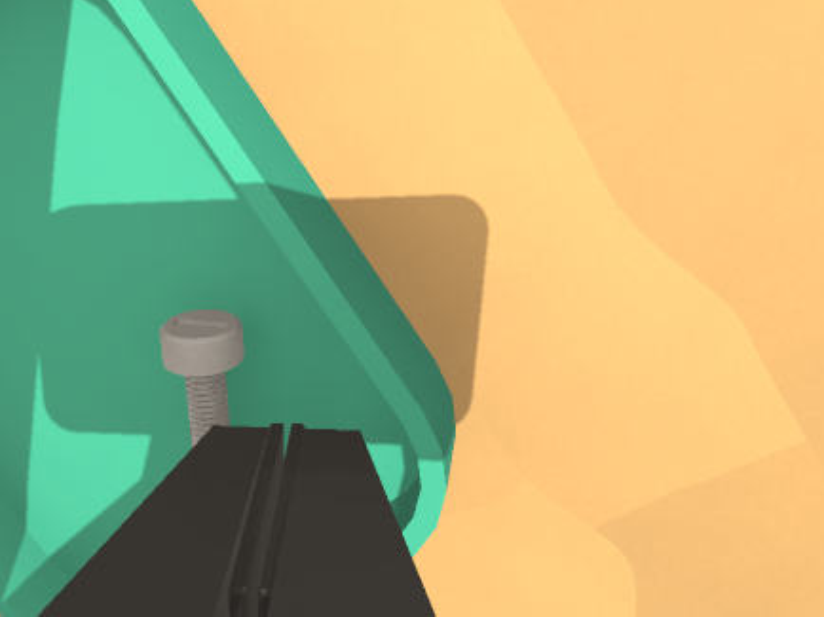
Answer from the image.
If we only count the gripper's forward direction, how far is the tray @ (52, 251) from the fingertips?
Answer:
1.6 centimeters along the approach axis.
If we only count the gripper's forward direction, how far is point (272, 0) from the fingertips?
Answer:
1.1 centimeters along the approach axis.
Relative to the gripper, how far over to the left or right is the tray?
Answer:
Just about 3.7 centimeters to the left.
